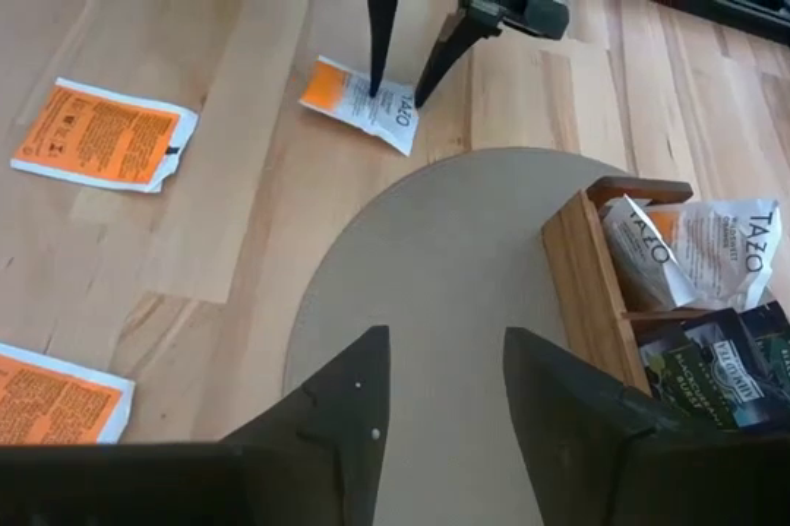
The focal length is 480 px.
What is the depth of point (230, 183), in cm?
28.7
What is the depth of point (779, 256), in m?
0.388
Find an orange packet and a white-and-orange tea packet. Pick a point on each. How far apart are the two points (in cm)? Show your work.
Orange packet: at (108, 138), depth ≈ 27.6 cm
White-and-orange tea packet: at (335, 95), depth ≈ 33.1 cm
Offset across the image ≈ 13.2 cm
Depth offset = 33.1 - 27.6 = 5.5 cm
Total distance = √(offset across the image² + depth offset²) = √(13.2² + 5.5²) = 14.3 cm
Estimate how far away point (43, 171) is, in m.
0.260
